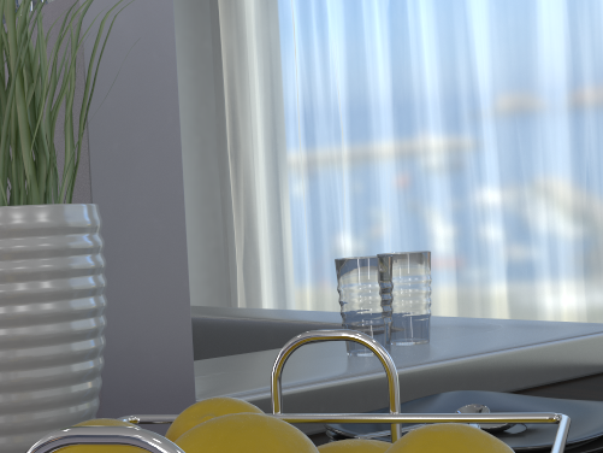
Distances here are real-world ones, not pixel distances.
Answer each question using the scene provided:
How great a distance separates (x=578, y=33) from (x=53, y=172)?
11.7ft

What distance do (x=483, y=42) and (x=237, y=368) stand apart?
341cm

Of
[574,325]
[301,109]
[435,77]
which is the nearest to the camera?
[574,325]

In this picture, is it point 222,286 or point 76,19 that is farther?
point 222,286

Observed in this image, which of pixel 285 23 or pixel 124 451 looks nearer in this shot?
pixel 124 451

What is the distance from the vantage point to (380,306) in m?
1.29

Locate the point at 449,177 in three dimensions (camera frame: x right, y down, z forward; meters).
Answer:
(0.64, -0.21, 4.61)

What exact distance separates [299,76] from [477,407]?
451cm

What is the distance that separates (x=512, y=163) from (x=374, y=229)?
0.93 m

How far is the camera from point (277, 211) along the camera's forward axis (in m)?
5.61

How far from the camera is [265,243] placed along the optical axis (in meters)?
5.77

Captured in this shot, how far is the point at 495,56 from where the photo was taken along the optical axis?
4.37 metres

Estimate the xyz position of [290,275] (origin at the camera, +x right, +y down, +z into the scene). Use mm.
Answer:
(-57, 255, 5592)

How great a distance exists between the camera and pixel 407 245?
4855 mm

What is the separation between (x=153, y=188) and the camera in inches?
39.8

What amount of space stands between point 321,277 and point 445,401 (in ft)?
14.3

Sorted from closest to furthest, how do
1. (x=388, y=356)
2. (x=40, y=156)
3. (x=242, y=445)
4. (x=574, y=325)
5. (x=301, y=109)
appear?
1. (x=242, y=445)
2. (x=388, y=356)
3. (x=40, y=156)
4. (x=574, y=325)
5. (x=301, y=109)

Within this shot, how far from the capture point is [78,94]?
3.21 feet

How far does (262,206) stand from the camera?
19.0 ft

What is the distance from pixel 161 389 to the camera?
3.30 feet

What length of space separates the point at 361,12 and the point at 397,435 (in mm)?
4783

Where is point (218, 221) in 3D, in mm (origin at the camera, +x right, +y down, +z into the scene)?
(-481, -32, 6172)

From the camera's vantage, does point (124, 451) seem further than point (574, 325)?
No
